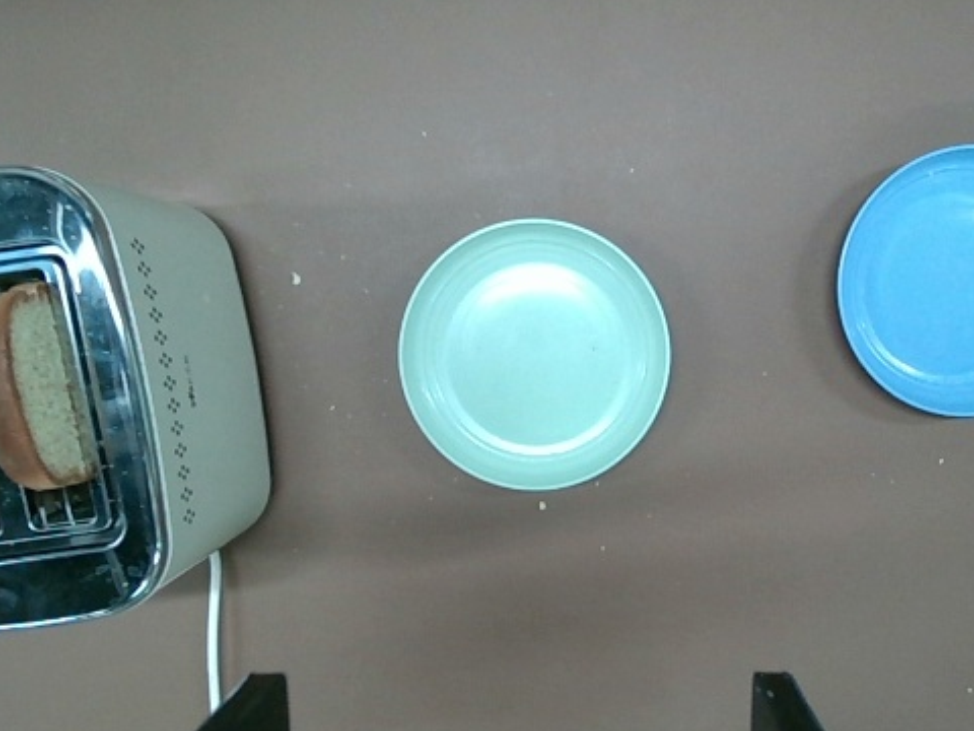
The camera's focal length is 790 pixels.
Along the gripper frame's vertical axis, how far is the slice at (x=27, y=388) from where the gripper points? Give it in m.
The TCP, moving up or down in the gripper frame to center on the slice at (x=27, y=388), needs to go 0.044 metres up.
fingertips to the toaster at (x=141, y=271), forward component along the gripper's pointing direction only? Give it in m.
0.282 metres forward.
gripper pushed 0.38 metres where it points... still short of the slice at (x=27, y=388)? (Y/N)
N
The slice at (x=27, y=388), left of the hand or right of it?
It's left for the slice at (x=27, y=388).
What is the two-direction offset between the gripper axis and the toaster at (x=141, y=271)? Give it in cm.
Move the gripper 23.1 centimetres to the left and 10.6 centimetres up.
